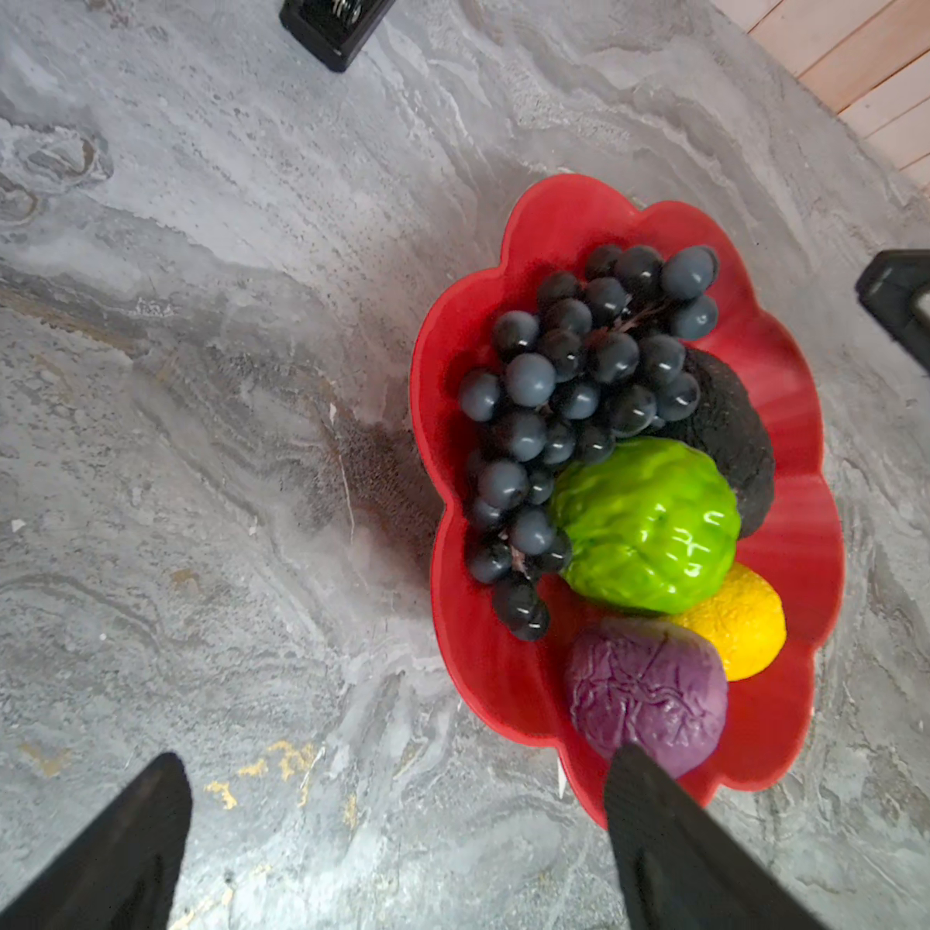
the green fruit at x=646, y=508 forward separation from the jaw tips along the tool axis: 9.9 centimetres
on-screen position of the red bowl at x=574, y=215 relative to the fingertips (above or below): above
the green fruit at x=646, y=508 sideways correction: 9.1 centimetres right
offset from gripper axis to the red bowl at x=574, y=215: 7.7 centimetres right / 8.2 centimetres up
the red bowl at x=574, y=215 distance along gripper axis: 17.9 centimetres
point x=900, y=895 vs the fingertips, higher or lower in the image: lower
